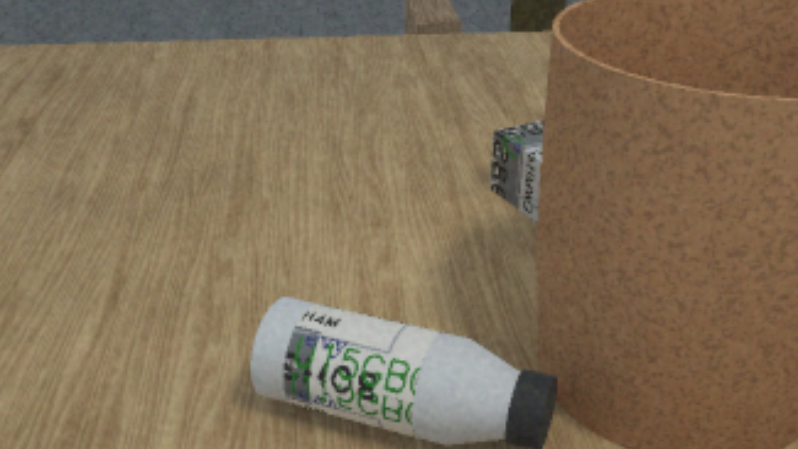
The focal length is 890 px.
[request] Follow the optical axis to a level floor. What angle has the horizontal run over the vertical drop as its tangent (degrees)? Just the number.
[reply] 62
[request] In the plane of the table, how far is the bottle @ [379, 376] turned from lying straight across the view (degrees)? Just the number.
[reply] 21
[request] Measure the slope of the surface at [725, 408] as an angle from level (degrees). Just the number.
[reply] 84
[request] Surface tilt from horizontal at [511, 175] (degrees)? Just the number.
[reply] 90
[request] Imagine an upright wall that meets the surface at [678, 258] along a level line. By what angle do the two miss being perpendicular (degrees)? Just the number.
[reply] 88
